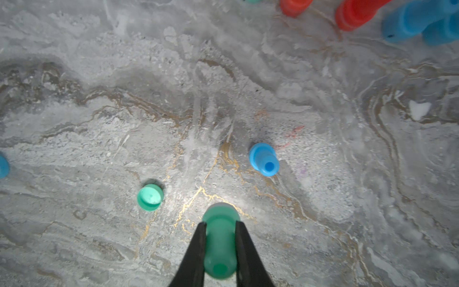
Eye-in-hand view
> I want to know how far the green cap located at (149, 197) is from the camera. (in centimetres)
17.5 centimetres
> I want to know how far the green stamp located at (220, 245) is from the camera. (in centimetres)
7.7 centimetres
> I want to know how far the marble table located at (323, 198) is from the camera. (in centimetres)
17.7 centimetres
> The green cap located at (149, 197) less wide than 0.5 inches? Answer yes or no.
no
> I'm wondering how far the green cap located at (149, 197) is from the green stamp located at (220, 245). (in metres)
0.127 metres
